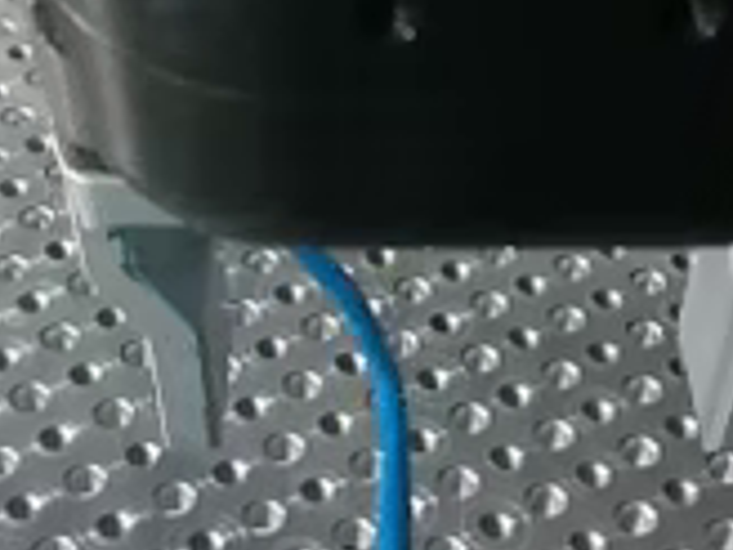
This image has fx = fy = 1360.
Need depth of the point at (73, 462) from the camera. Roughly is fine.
297 millimeters
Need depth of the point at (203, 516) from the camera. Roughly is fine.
290 millimeters
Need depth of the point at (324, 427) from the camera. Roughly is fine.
315 millimeters
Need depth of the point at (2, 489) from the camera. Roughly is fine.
290 millimeters
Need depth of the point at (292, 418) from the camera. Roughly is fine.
312 millimeters
